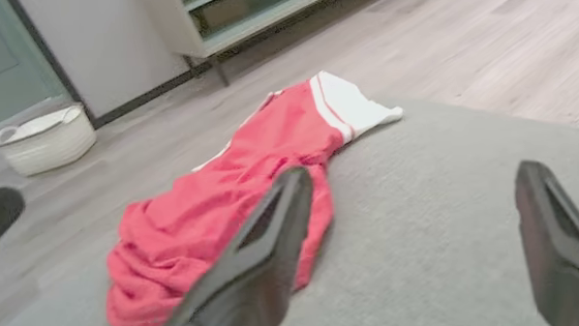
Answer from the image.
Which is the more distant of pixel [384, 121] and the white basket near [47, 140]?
The white basket near [47, 140]
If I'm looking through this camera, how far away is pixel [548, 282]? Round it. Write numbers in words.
Eight centimetres
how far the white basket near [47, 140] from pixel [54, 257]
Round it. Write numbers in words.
Seventy-one centimetres
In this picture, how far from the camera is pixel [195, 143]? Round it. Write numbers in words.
One hundred seventy-eight centimetres
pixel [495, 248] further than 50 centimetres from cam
No
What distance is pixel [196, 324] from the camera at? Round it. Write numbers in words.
Eight centimetres
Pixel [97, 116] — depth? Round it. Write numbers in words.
Two hundred thirty-four centimetres
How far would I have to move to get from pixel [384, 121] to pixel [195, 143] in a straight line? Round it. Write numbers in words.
One hundred thirty-two centimetres
